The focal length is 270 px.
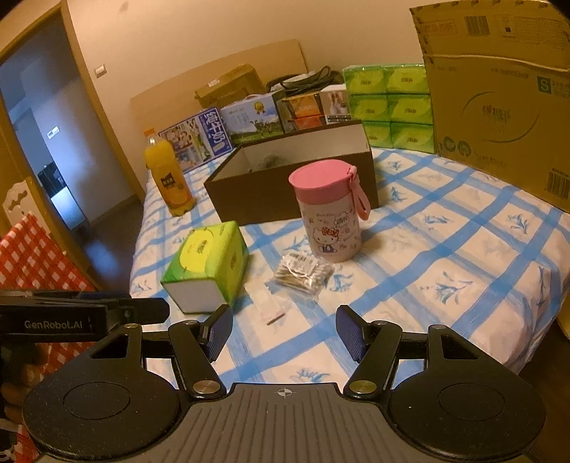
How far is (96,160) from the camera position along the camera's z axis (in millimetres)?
2371

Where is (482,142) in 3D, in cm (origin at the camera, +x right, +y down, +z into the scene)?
(43.9, -22.8, 43.8)

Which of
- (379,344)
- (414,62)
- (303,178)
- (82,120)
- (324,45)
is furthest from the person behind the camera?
(82,120)

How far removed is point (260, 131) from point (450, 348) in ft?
3.720

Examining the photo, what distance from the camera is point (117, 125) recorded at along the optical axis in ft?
4.940

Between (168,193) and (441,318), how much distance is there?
72.0cm

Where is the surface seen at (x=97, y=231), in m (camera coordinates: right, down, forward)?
(-2.238, -0.170, 2.609)

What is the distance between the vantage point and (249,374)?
29.8 centimetres

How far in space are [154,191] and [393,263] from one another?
3.368 ft

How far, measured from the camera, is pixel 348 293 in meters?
0.358

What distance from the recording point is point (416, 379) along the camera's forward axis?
0.060 meters

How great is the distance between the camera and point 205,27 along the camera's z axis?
4.554 ft

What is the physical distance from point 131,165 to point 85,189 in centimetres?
144.4

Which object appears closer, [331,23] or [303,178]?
[303,178]

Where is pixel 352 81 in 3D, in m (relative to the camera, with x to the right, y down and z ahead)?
(0.198, -0.483, 0.658)

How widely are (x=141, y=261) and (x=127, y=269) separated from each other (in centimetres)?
133.9

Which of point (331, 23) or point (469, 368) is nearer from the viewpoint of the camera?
point (469, 368)

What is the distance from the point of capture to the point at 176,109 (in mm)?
1580

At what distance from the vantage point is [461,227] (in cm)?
38.0

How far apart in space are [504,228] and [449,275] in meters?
0.162

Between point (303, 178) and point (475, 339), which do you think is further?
point (303, 178)

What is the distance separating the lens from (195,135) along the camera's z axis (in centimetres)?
104.1

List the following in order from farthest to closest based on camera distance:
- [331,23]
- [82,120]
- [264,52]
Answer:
[82,120], [264,52], [331,23]
